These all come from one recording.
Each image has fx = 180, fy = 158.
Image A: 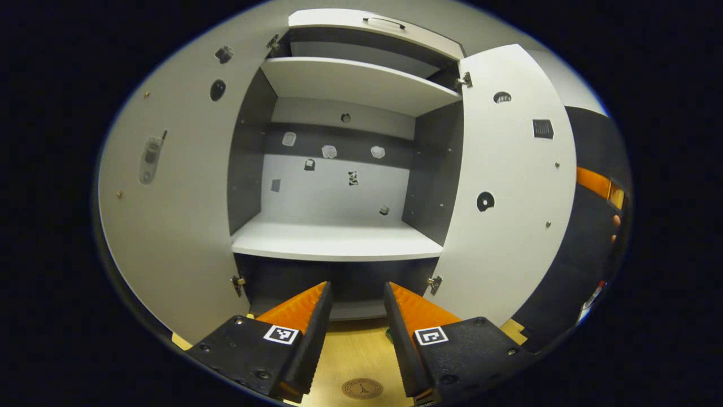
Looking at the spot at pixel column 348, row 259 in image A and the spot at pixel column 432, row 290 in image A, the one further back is the spot at pixel column 432, row 290 in image A.
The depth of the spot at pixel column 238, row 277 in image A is 10.9 inches.
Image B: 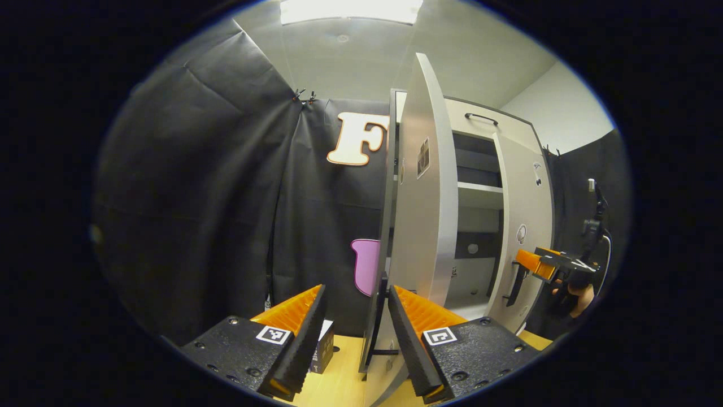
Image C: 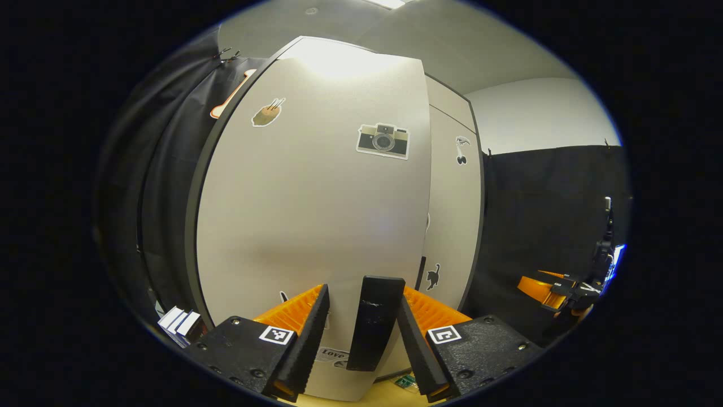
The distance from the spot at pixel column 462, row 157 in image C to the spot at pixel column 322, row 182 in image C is 12.2 inches.
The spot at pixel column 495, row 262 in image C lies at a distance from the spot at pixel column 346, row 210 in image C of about 39.1 inches.
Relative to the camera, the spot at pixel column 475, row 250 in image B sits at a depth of 22.7 inches.
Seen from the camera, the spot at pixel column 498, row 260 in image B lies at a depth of 21.2 inches.
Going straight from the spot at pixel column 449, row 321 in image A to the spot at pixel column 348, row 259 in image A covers 10.0 inches.
